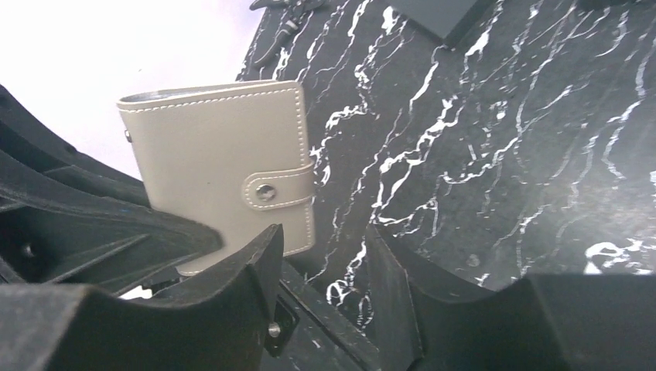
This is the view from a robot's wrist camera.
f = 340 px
Q: side-to-side offset of the wallet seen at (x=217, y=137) from fingertips
A rough figure will do. Use a full sentence.
A: The horizontal offset in the image from the tool tip to the wallet is 2 inches left.
